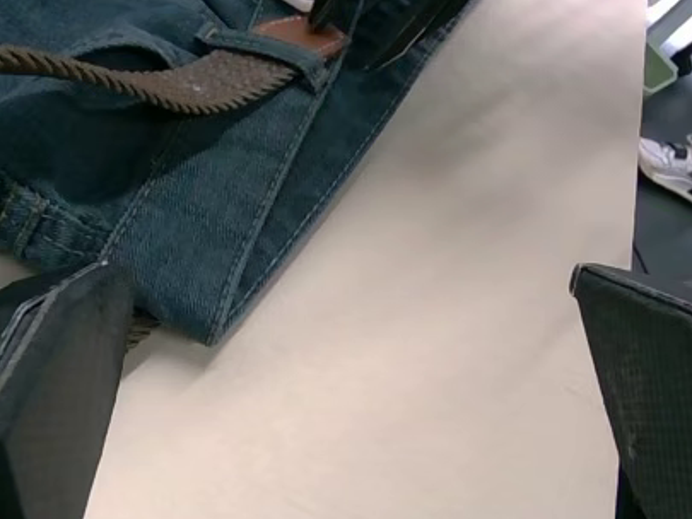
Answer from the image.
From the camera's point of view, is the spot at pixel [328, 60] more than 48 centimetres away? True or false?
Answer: False.
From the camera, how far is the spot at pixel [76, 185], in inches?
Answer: 8.1 inches.
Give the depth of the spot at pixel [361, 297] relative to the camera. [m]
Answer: 0.245 metres.
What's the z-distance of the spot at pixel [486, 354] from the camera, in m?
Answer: 0.253 metres.
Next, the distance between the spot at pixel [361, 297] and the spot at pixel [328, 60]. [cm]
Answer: 10.0 centimetres.
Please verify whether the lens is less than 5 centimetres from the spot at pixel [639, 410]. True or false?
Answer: False.
